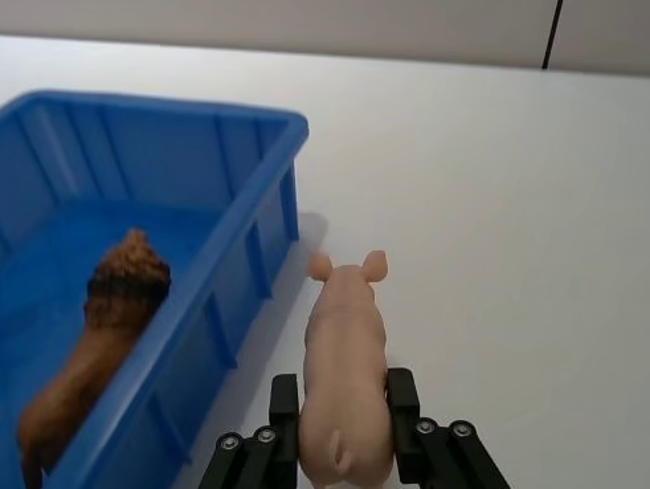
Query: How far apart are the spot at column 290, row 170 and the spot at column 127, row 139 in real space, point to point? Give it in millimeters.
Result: about 110 millimeters
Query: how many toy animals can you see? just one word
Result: two
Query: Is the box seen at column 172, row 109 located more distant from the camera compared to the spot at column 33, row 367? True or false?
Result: true
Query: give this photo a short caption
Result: gripper with toy pig beside blue bin
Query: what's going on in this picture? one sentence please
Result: a black gripper is at a pink toy pig on a white surface, next to a blue plastic bin with a brown toy animal inside.
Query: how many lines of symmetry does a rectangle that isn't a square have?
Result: it has two lines of symmetry.
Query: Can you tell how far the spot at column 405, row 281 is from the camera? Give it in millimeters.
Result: about 284 millimeters
